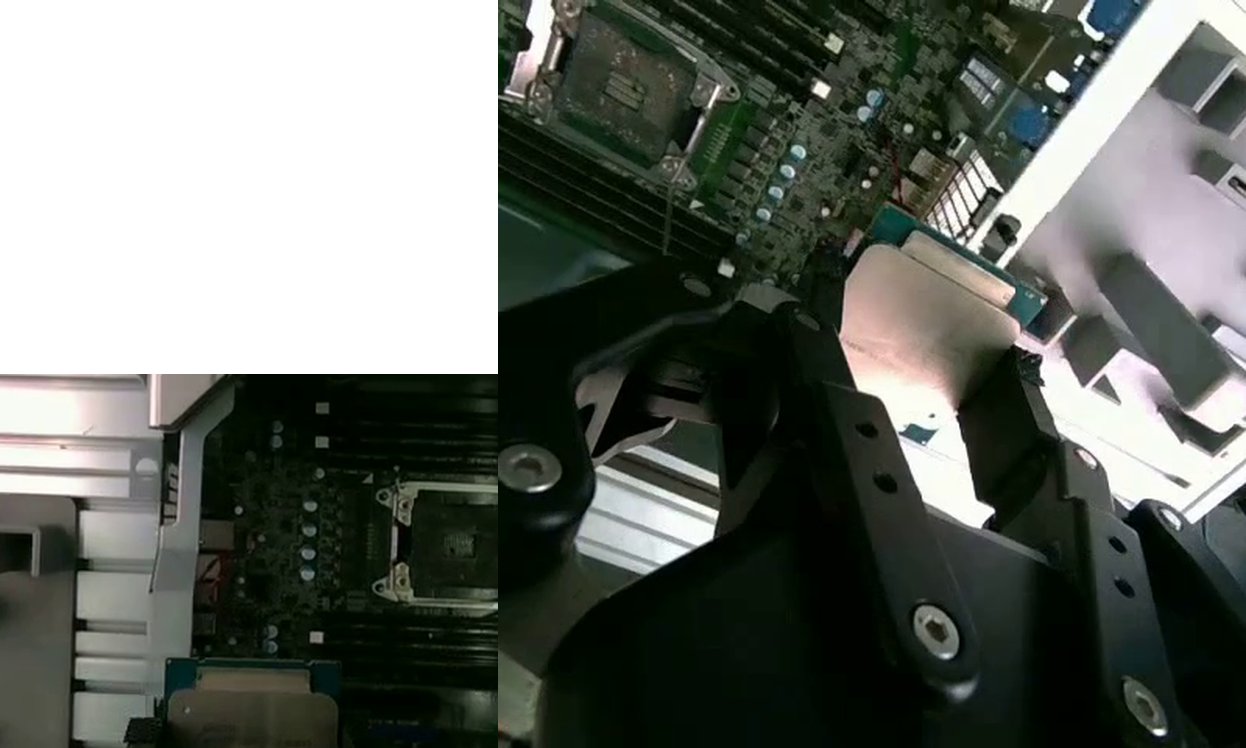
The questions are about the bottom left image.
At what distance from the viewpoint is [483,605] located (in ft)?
1.245

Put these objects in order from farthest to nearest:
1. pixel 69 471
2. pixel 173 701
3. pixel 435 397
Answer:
pixel 69 471 → pixel 435 397 → pixel 173 701

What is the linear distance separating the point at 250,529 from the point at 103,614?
113 mm

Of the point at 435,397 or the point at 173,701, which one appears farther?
the point at 435,397

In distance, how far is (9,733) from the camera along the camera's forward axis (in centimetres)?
39.8

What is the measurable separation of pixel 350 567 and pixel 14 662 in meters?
0.224

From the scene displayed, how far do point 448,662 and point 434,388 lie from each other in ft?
0.542

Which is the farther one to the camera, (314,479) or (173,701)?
(314,479)

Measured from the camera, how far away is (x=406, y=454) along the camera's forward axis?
1.218 ft

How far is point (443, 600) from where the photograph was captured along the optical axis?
1.244 ft

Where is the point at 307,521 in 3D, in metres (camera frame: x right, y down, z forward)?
(0.035, -0.024, 0.374)

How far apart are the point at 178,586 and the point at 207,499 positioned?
0.492ft

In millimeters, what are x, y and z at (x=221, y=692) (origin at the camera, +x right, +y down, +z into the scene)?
(-7, 32, 155)

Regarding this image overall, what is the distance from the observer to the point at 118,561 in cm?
39.8

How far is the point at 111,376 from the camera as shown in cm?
38.9

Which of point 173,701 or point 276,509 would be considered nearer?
point 173,701

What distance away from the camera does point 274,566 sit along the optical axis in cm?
37.7

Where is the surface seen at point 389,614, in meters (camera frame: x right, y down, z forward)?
(0.085, 0.031, 0.380)

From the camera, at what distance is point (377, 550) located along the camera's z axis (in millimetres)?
376

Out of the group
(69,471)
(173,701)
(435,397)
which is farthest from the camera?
(69,471)

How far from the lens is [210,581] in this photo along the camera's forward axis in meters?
0.360

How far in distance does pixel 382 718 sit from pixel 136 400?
0.253m

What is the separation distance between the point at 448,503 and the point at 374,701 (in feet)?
0.420
